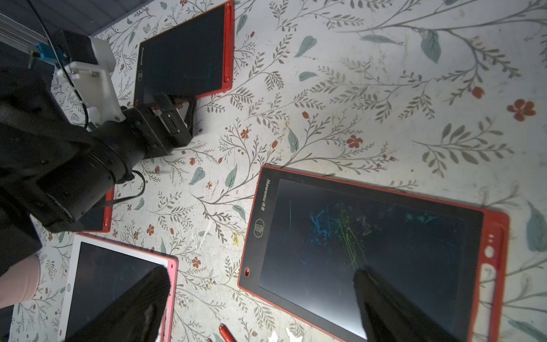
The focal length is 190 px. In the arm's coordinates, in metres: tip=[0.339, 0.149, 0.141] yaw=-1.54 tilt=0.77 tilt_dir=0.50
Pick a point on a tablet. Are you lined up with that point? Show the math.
Tablet: at (327, 227)
Where the gripper would land if lowered straight down: (312, 241)
Gap right in the image ~ 0.016 m
Gap up in the image ~ 0.015 m
Image right, in the arm's axes = (cos(yaw), sin(yaw)) = (cos(-1.54), sin(-1.54)) = (0.031, -1.000)
Image up, in the arm's axes = (-sin(yaw), cos(yaw)) = (1.000, 0.031)
Move = gap right * image right + gap up * image up = 0.016 * (0.031, -1.000) + 0.015 * (1.000, 0.031) = (0.015, -0.016) m
Target = tip + move = (0.339, 0.149) + (0.015, -0.016) = (0.354, 0.133) m
Distance to move = sqrt(0.015**2 + (-0.016)**2) = 0.022 m
Lined up (within 0.02 m)? 0.022 >= 0.02, so no
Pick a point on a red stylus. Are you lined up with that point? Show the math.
Red stylus: at (223, 329)
Where the gripper would land if lowered straight down: (312, 241)
Gap right in the image ~ -0.113 m
Gap up in the image ~ -0.104 m
Image right, in the arm's axes = (cos(yaw), sin(yaw)) = (cos(-1.54), sin(-1.54)) = (0.031, -1.000)
Image up, in the arm's axes = (-sin(yaw), cos(yaw)) = (1.000, 0.031)
Move = gap right * image right + gap up * image up = -0.113 * (0.031, -1.000) + (-0.104) * (1.000, 0.031) = (-0.108, 0.110) m
Target = tip + move = (0.339, 0.149) + (-0.108, 0.110) = (0.231, 0.259) m
Distance to move = sqrt((-0.108)**2 + 0.110**2) = 0.154 m
Lined up (within 0.02 m)? 0.154 >= 0.02, so no
